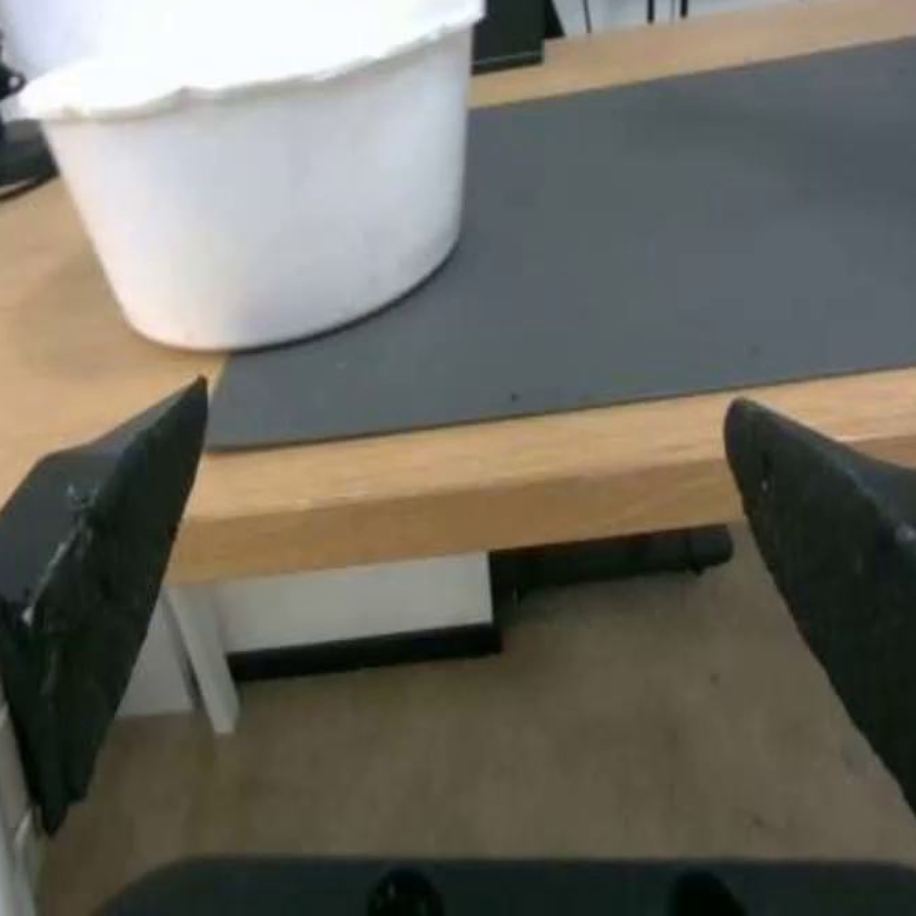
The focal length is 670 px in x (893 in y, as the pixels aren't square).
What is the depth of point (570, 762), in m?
1.02
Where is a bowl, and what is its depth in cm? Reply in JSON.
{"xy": [261, 170], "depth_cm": 27.0}
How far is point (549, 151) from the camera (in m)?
0.46
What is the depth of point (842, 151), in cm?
38.7
